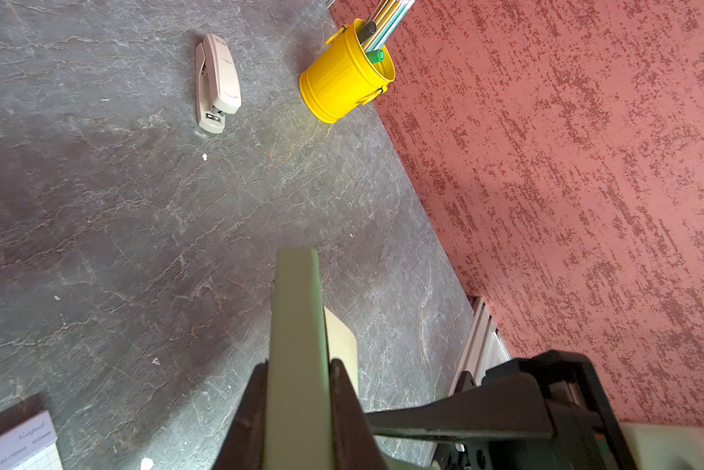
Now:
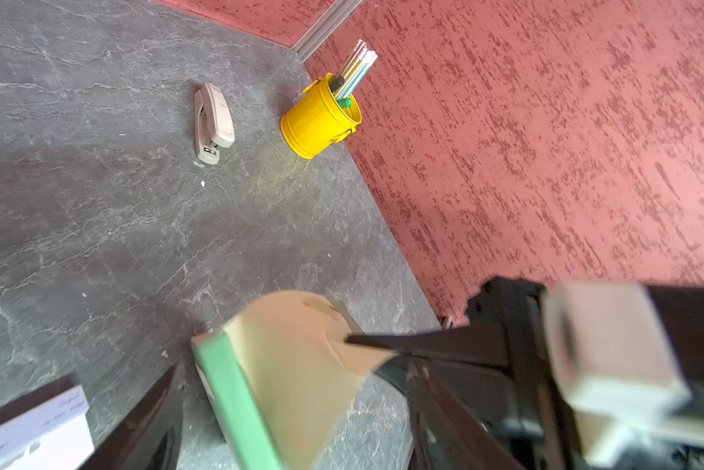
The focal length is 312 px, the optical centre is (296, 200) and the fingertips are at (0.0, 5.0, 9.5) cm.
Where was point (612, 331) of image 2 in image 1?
out of view
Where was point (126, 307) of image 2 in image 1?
[109, 309]
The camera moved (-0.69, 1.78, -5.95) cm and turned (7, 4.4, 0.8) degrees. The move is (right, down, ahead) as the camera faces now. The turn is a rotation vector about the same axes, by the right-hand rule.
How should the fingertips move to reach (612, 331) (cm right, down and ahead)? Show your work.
In image 1: out of view, so can't triangulate
Estimated depth ≈ 9.1 cm
Right of the camera ≈ 9.2 cm
Down from the camera ≈ 3.6 cm
Offset = (right, down, depth) − fingertips = (9.2, 3.6, 9.1) − (0.0, 5.0, 9.5) = (9.2, -1.4, -0.4) cm
Between the fingers? no
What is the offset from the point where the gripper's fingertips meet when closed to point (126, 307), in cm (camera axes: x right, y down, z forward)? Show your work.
In image 1: (109, 309)
Lens distortion: small
Corrected for the turn = (109, 309) rotated by (-7, -4.4, -0.8) degrees = (65, 364)
Disparity in x = 65 − 126 = -61 px
Pixels from centre = 65 − 296 = -231 px
Depth = (focal length × move right − pixels from centre × move ahead) ÷ disparity = (312 × (-0.69) − (-231) × (-5.95)) ÷ (-61) = (-215.28 − 1374.45) ÷ (-61) = -1589.73 ÷ (-61) = 26.1 cm
Right of the camera ≈ -14.3 cm
Down from the camera ≈ 8.4 cm
Offset = (right, down, depth) − fingertips = (-14.3, 8.4, 26.1) − (0.0, 5.0, 9.5) = (-14.3, 3.4, 16.6) cm
Between the fingers? no
